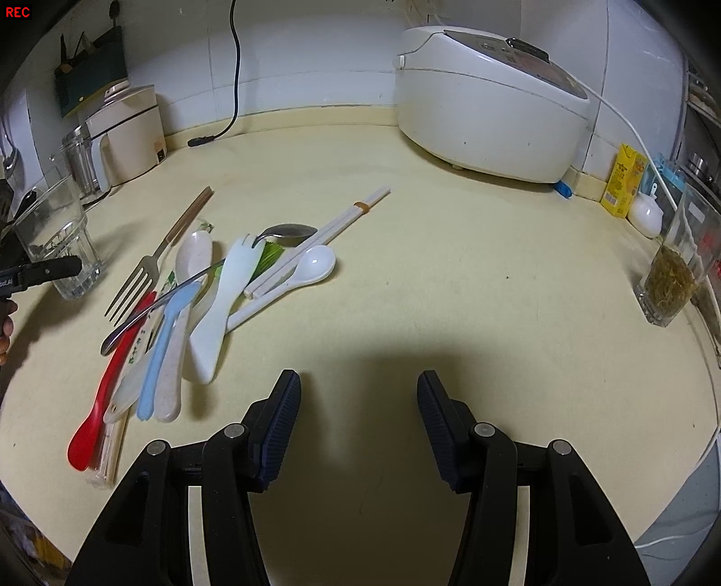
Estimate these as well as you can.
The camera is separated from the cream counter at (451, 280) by 18.0 cm.
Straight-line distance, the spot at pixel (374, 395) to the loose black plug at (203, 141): 63.5 cm.
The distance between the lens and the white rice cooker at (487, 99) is 20.4 cm.
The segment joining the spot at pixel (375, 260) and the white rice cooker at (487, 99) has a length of 22.0 cm.
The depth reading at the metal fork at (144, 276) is 18.0 cm.
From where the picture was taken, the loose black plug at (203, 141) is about 46.4 cm away.
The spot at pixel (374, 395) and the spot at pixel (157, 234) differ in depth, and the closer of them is the spot at pixel (374, 395).
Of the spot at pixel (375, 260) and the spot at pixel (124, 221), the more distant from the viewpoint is the spot at pixel (124, 221).
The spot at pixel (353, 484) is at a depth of 9.9 cm.
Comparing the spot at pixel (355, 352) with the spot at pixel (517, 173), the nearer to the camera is the spot at pixel (355, 352).
